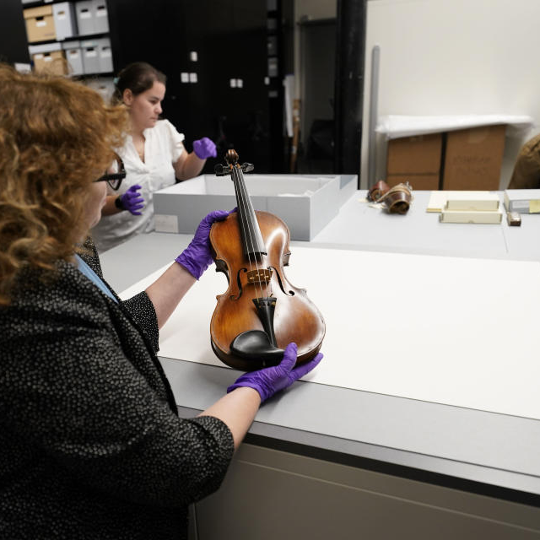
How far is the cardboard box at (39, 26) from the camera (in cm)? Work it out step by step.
Endpoints: (37, 6), (42, 42)
Actual size ≈ 31.2 cm
Size in the image = √((42 − 37)² + (42 − 6)²) = 36 px
Focal length ≈ 510 px
Distance from the camera = focal length × actual size / size in the image = 510 × 31.2 / 36 = 442.0 cm
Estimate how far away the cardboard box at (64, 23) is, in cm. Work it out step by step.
Endpoints: (61, 2), (66, 39)
Actual size ≈ 30.5 cm
Size in the image = √((66 − 61)² + (39 − 2)²) = 37 px
Distance from the camera = focal length × actual size / size in the image = 510 × 30.5 / 37 = 420.4 cm
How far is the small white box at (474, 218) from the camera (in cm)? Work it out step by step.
Endpoints: (439, 217), (501, 218)
Actual size ≈ 24.3 cm
Size in the image = √((501 − 439)² + (218 − 217)²) = 62 px
Distance from the camera = focal length × actual size / size in the image = 510 × 24.3 / 62 = 199.9 cm
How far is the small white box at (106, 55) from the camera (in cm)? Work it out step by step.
Endpoints: (104, 38), (107, 73)
Actual size ≈ 28.6 cm
Size in the image = √((107 − 104)² + (73 − 38)²) = 35 px
Distance from the camera = focal length × actual size / size in the image = 510 × 28.6 / 35 = 416.7 cm
